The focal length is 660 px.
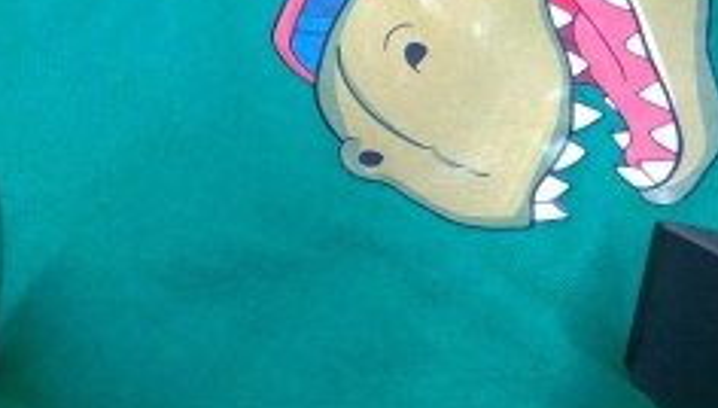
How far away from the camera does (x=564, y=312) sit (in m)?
0.104

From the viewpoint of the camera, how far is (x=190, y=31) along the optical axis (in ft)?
0.382

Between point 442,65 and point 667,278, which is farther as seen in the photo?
point 442,65

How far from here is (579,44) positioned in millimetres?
128

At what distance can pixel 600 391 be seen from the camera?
99mm

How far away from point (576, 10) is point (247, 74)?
6.4 cm

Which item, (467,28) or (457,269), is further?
(467,28)

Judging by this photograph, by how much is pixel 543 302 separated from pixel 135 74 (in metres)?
0.076

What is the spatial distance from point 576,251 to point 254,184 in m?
0.051

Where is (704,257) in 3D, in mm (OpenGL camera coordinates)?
(37, -6, -80)

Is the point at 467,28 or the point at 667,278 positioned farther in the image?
the point at 467,28

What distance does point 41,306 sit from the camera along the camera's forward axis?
91 mm

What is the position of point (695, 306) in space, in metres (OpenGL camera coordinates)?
(0.037, -0.011, -0.081)

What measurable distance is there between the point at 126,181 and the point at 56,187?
11 mm

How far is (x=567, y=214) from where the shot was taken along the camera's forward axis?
111mm

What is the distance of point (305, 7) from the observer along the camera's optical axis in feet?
0.404

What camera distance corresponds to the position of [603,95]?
0.404 feet

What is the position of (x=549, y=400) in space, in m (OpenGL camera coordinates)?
(0.026, -0.027, -0.098)

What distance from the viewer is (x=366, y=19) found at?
4.88 inches
